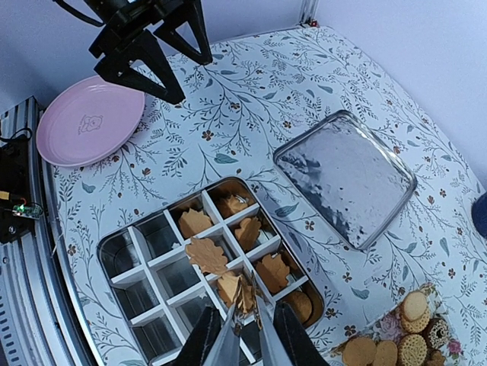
Measured lengthwise in real life, which is shorter, the metal tray near x=348, y=175 or the tan leaf-shaped cookie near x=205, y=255? the tan leaf-shaped cookie
Would a person carrying the tan leaf-shaped cookie over to the round pink plate near x=92, y=118 have to move it toward the right or the left side of the photo? left
Which horizontal direction does the tan leaf-shaped cookie take toward the metal tray near x=348, y=175 in this image, right or left? right
Quick one: is the tan leaf-shaped cookie farther from the lens than the round pink plate near x=92, y=118, or closer? closer
To be placed on the metal tray near x=348, y=175, does the round pink plate near x=92, y=118 have to go down or up in the frame? down
On the screen, which way vertically is the round pink plate near x=92, y=118 from the tan leaf-shaped cookie? Up or down? up
